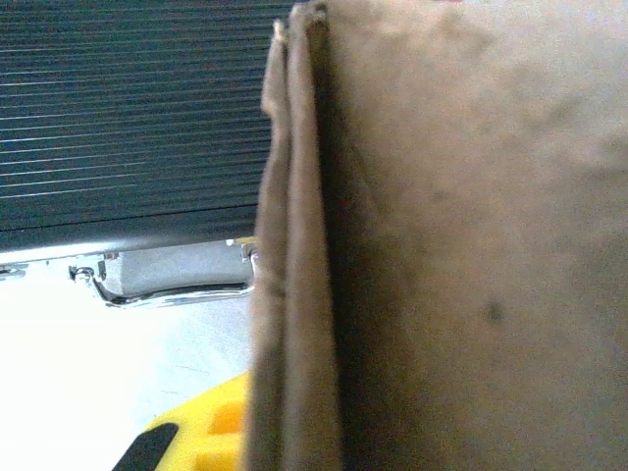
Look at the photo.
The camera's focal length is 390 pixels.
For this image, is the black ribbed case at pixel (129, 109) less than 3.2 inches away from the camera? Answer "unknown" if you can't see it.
no

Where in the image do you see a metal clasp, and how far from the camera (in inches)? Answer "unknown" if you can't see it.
(175, 293), 9.2 inches

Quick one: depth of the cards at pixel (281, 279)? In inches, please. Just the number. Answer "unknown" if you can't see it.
unknown

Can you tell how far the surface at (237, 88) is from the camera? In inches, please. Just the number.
7.2

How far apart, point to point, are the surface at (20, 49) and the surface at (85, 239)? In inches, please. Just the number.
3.5

